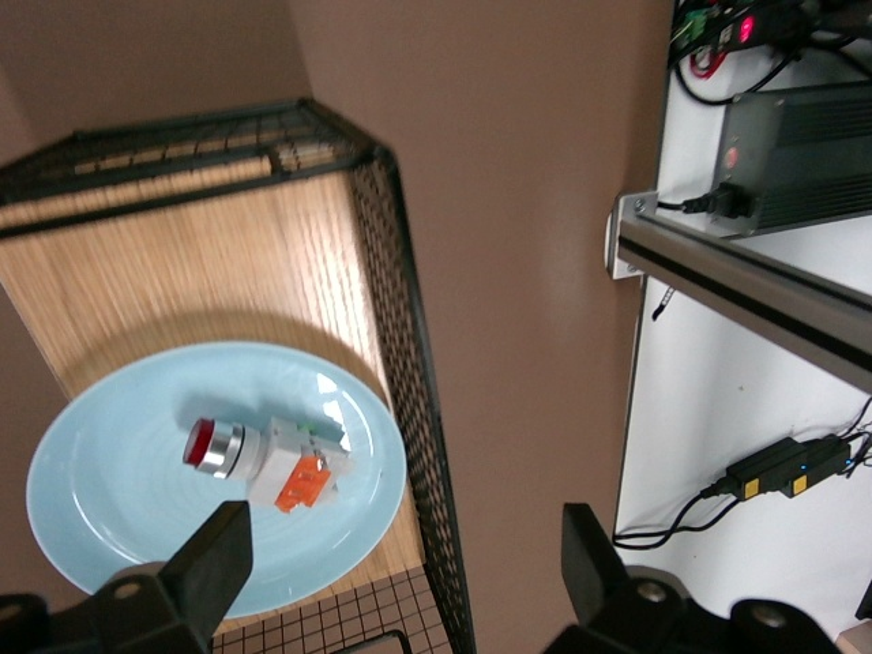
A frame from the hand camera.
Input: lateral delta fingertips to the pale plate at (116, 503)
Options: 0.163 m to the right | 0.163 m to the left
Output: 0.163 m to the left
Input: How much farther forward along the gripper's axis is the pale plate than the fingertips?
Options: 0.208 m | 0.113 m
Output: 0.113 m
